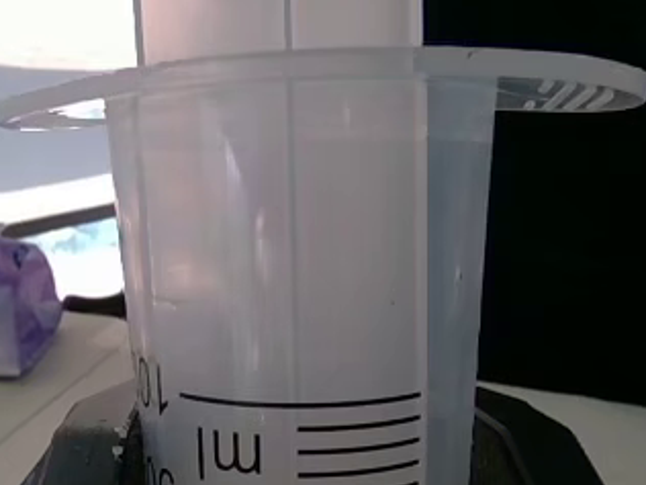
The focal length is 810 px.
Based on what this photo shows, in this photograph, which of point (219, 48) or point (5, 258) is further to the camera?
point (5, 258)

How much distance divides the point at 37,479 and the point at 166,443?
0.013 m

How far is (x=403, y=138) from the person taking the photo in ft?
0.240

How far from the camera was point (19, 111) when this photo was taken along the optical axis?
3.29 inches

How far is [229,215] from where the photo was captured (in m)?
0.072

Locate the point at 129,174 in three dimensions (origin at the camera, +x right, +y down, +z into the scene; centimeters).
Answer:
(-1.9, -0.6, 7.8)

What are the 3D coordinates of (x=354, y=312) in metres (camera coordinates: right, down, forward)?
(0.003, 0.006, 0.073)

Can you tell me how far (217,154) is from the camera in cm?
7.2

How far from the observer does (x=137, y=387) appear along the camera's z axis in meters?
0.083

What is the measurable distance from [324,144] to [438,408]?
1.06 inches

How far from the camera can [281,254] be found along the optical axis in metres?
0.072

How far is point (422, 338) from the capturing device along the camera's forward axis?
0.248ft

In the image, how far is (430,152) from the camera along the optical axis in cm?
7.5

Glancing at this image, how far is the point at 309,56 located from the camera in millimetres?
69

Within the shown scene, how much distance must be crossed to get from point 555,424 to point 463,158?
2.8 centimetres

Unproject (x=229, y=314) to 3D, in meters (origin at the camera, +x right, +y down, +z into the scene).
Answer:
(-0.008, 0.007, 0.073)

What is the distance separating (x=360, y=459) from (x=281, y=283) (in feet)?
0.058

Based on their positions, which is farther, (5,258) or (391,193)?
(5,258)
